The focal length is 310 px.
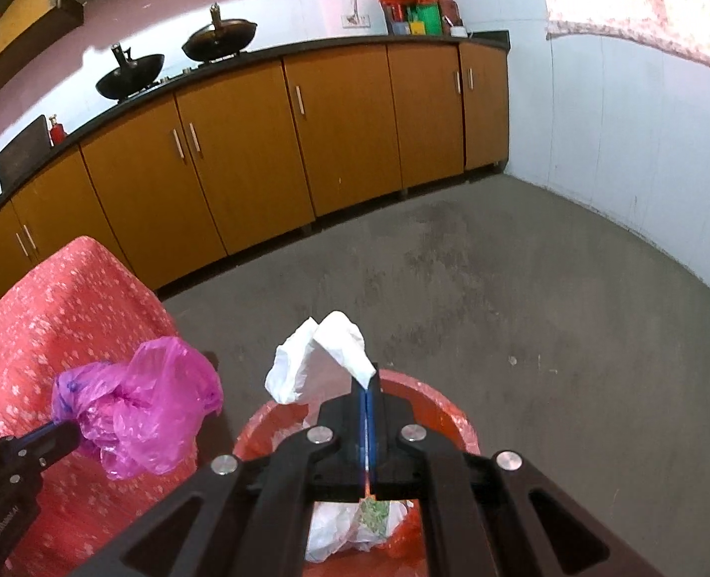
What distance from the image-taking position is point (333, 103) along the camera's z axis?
0.99 m

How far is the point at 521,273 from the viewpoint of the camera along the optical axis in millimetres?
880

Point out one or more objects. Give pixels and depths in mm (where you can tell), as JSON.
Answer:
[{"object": "grey floor", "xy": [515, 322], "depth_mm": 738}, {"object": "red cloth", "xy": [42, 332]}, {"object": "green-printed scrap", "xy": [374, 513]}, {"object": "bin", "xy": [445, 412], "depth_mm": 309}, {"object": "white bag", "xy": [315, 357], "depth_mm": 125}]

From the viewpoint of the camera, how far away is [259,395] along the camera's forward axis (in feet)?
2.30

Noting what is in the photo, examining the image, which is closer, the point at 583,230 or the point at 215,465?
the point at 215,465

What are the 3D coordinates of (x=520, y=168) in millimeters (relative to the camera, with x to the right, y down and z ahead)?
(929, -689, 1454)

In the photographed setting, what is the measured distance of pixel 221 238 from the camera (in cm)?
108.0

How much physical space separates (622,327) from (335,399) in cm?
94.3

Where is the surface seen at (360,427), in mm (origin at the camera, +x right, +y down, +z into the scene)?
(2, 41, 84)

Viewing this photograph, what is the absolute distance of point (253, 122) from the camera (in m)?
0.91

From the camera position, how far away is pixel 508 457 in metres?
0.06

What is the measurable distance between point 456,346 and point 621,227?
111.8 centimetres

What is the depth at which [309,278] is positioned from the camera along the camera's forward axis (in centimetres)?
103.2

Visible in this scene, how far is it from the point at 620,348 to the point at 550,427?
0.34m

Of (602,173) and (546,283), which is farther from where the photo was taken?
(602,173)

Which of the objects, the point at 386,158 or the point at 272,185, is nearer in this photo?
the point at 272,185

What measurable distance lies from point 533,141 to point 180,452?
1.78m

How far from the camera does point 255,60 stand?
2.572 ft
